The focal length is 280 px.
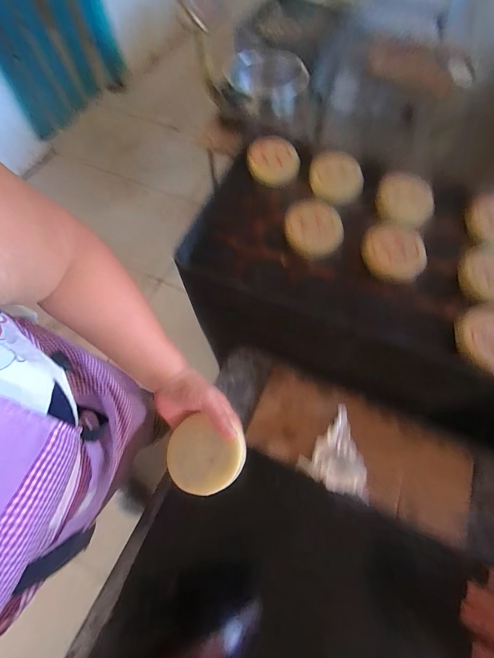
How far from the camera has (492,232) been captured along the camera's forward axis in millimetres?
496

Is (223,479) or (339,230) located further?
(339,230)

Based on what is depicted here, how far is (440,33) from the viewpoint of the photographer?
1.77m

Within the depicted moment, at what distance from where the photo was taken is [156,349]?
1.148ft

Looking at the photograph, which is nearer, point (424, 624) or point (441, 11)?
point (424, 624)

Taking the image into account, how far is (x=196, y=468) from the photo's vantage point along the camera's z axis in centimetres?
34.8

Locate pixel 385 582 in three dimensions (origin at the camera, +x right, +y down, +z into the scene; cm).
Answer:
(28.0, 51.2, 55.6)

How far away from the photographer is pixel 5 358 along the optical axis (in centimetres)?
18.1

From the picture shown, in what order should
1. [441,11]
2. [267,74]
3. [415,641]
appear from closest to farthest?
[415,641] < [267,74] < [441,11]

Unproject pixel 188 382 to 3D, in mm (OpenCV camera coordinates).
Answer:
(-76, 69, 354)

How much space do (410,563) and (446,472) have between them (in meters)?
0.22

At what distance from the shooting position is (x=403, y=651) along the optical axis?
0.48 meters

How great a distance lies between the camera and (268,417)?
0.58 metres

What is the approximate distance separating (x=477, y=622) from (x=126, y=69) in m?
3.14

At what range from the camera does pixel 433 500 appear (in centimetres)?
50.9

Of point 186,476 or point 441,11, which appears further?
point 441,11

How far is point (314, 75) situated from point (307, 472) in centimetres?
199.2

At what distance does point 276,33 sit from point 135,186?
1.14 m

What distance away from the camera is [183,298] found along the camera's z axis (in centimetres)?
152.3

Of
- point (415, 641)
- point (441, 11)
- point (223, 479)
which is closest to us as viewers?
point (223, 479)

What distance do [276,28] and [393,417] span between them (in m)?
1.50

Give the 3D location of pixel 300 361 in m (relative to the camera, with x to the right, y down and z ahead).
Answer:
(0.117, 0.071, 0.598)

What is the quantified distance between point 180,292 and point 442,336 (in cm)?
130.0
